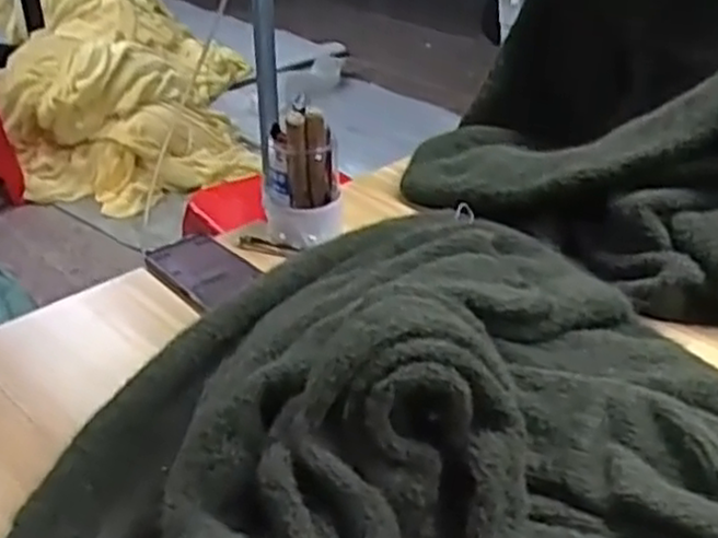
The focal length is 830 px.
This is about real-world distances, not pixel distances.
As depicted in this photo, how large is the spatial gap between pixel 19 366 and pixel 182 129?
182.9cm

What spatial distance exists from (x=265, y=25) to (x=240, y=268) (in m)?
0.241

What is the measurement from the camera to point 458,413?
0.537 meters

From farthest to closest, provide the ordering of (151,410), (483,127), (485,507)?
(483,127), (151,410), (485,507)

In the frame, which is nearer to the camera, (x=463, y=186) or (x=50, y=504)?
(x=50, y=504)

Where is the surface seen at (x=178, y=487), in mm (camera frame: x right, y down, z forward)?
(-113, 137, 525)

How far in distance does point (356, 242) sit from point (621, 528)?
0.370 m

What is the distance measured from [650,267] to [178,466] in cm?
46.9

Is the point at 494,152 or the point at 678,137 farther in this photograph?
the point at 494,152

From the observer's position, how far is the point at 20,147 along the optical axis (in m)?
2.491

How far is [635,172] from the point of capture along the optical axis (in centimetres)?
80.2

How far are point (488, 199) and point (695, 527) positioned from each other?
17.22 inches

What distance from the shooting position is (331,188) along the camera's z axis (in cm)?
89.4

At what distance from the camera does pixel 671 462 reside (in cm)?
57.9

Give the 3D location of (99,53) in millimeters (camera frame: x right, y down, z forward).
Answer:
(-761, -633, 2441)

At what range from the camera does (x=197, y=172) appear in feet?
8.087

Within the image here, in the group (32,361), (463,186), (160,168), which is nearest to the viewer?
(32,361)

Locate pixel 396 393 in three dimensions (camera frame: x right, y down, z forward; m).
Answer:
(0.024, 0.078, 0.524)

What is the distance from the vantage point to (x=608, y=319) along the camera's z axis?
72.7 cm

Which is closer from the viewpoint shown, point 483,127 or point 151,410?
point 151,410

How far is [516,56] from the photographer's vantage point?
96.7 cm

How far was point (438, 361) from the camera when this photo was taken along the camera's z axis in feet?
1.719

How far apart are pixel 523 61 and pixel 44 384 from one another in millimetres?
623
